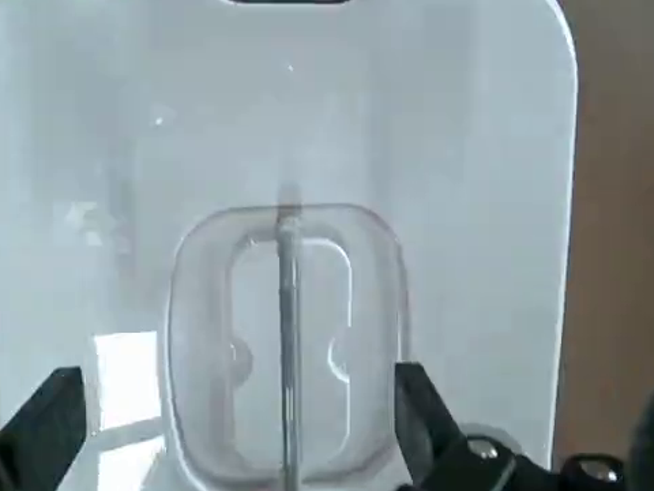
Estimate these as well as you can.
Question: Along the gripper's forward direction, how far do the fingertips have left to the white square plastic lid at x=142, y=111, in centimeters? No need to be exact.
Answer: About 4 cm, forward only.

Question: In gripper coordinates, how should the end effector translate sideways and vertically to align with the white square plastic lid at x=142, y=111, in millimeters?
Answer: The alignment correction needed for the white square plastic lid at x=142, y=111 in gripper coordinates is 38 mm left and 76 mm up.

